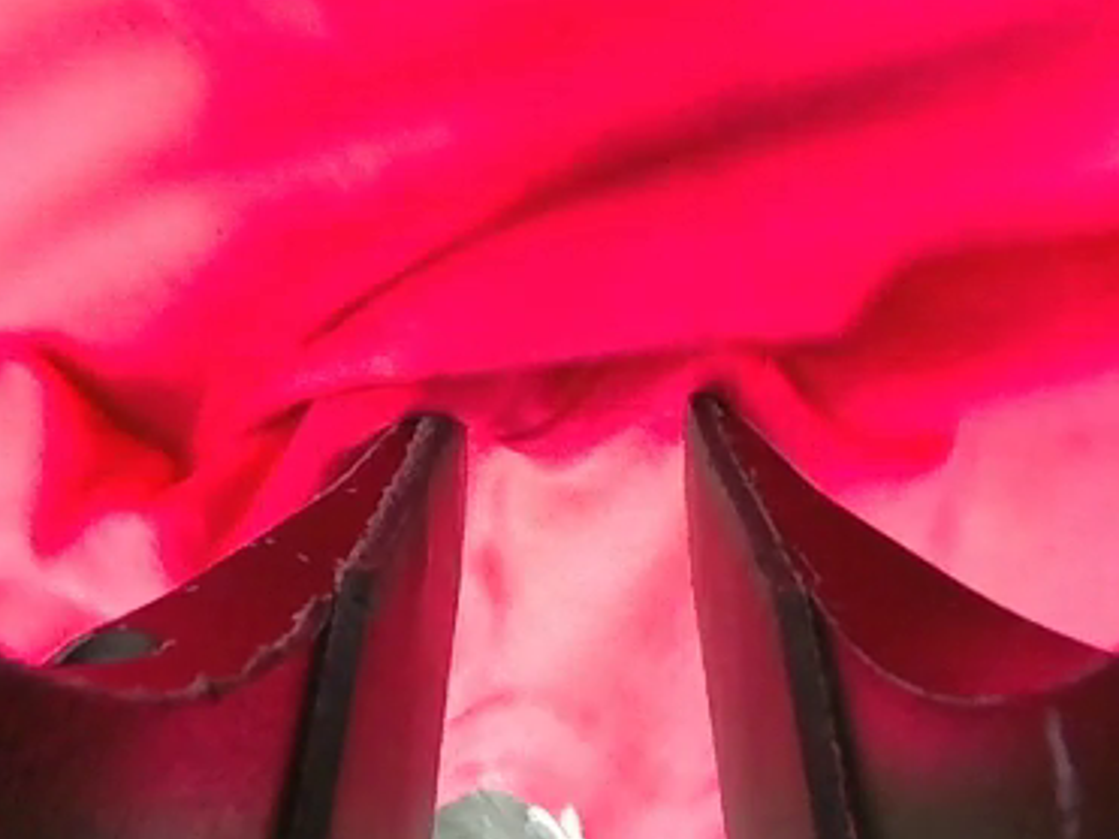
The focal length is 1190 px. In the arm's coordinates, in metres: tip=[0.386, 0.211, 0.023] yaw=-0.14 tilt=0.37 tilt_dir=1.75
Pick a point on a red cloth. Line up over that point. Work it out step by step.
Red cloth: at (233, 1)
Where the gripper would land: (572, 418)
Error right in the picture ≈ -0.038 m
Error up in the picture ≈ 0.052 m
Picture right, in the arm's axes = (cos(yaw), sin(yaw)) = (cos(-0.14), sin(-0.14)) = (0.990, -0.140)
Picture up, in the arm's axes = (-sin(yaw), cos(yaw)) = (0.140, 0.990)
Move = error right × picture right + error up × picture up = -0.038 × (0.990, -0.140) + 0.052 × (0.140, 0.990) = (-0.030, 0.057) m
Target = tip + move = (0.386, 0.211) + (-0.030, 0.057) = (0.356, 0.268) m
Length of the move = √((-0.030)² + 0.057²) = 0.064 m
Lined up to begin with (within 0.02 m)? 0.064 ≥ 0.02, so no
